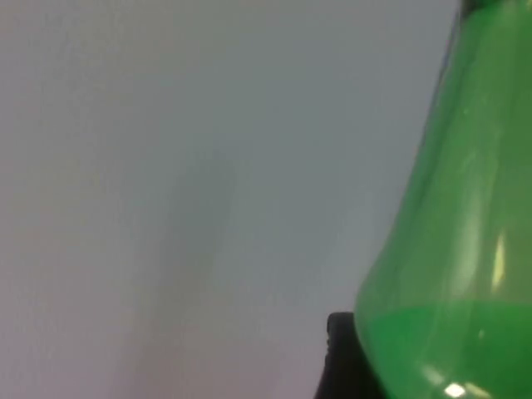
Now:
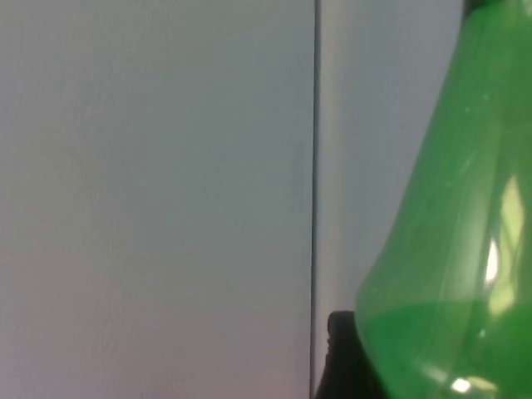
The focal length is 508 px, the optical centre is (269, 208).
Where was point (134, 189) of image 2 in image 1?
out of view
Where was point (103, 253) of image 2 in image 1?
out of view
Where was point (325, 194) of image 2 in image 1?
out of view
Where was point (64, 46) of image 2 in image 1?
out of view
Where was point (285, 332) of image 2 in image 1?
out of view
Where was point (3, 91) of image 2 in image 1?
out of view
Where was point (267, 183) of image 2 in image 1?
out of view
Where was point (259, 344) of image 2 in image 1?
out of view
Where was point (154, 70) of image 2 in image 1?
out of view
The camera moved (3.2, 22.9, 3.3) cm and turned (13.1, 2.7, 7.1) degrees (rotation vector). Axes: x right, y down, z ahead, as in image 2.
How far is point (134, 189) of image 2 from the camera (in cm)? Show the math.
Same point in image 1: out of view, so can't triangulate
Estimated depth ≈ 21.0 cm
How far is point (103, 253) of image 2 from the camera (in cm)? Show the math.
Same point in image 1: out of view, so can't triangulate
Estimated depth ≈ 21.1 cm
